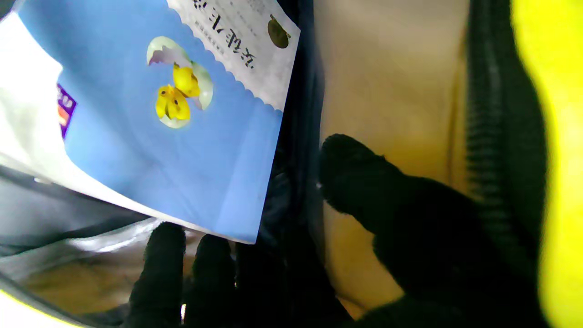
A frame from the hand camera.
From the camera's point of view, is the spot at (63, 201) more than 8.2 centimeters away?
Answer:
Yes.
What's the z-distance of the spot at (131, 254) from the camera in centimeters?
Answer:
17.1 centimeters.
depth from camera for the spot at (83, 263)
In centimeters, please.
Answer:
15.0 centimeters.
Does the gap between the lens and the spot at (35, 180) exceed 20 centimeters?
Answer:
No.
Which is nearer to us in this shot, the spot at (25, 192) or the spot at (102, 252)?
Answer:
The spot at (25, 192).
